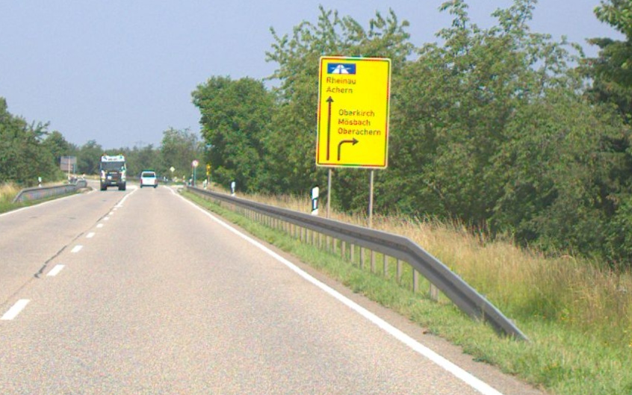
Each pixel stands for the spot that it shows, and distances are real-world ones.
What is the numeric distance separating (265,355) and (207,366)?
140 cm

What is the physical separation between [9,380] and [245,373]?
194cm

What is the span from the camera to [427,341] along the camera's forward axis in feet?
76.1

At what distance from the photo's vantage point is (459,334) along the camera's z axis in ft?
79.5

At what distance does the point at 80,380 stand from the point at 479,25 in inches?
1809

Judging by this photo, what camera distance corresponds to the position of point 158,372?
759 inches

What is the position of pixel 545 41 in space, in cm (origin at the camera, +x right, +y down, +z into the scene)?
(553, -375, 6214)

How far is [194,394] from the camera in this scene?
17.4 meters

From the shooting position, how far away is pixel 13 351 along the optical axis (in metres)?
21.1

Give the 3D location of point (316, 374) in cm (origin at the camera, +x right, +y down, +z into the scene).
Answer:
(0, 133, 1936)

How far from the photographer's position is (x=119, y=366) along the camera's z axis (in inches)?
771

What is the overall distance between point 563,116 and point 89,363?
41468 millimetres

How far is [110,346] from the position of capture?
72.2 ft

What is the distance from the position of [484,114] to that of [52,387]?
46653 mm

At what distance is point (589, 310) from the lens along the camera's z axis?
2897cm

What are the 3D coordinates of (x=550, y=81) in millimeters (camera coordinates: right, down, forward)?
(5534, -2724, 61023)

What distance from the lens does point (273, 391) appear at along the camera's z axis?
699 inches
